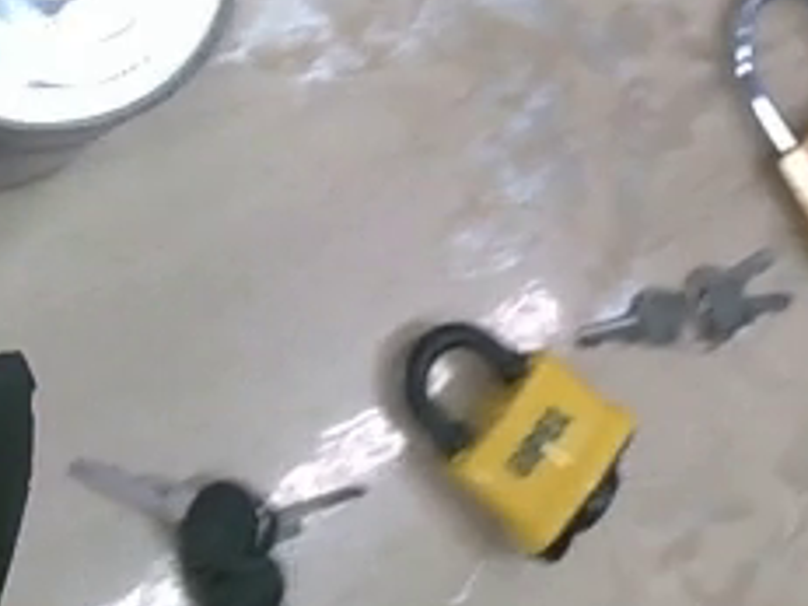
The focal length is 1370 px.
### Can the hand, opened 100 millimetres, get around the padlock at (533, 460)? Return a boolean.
True

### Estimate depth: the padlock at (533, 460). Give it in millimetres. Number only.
375

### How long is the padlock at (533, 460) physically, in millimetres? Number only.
70

